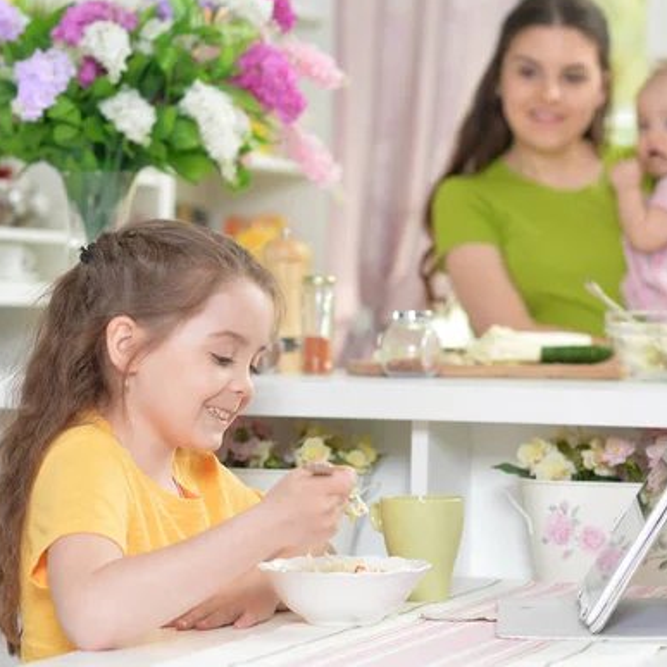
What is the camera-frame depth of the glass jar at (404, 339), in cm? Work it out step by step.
Edges: (408, 310), (408, 376)
Actual size across the view ≈ 8.4 cm
Size in the image = 376 - 310 = 66 px
Focal length ≈ 1600 px
Depth = focal length * actual size / size in the image = 1600 * 8.4 / 66 = 203.6 cm
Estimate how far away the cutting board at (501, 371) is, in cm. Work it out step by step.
Edges: (346, 369), (621, 369)
Actual size across the view ≈ 36.2 cm
Size in the image = 621 - 346 = 275 px
Depth = focal length * actual size / size in the image = 1600 * 36.2 / 275 = 210.6 cm
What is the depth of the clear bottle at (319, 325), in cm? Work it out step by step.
Edges: (319, 275), (315, 375)
Actual size across the view ≈ 14.0 cm
Size in the image = sqrt((319 - 315)^2 + (375 - 275)^2) = 100 px
Depth = focal length * actual size / size in the image = 1600 * 14.0 / 100 = 224.0 cm
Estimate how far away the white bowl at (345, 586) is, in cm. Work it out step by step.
Edges: (260, 568), (429, 568)
Actual size across the view ≈ 14.7 cm
Size in the image = 429 - 260 = 169 px
Depth = focal length * actual size / size in the image = 1600 * 14.7 / 169 = 139.2 cm
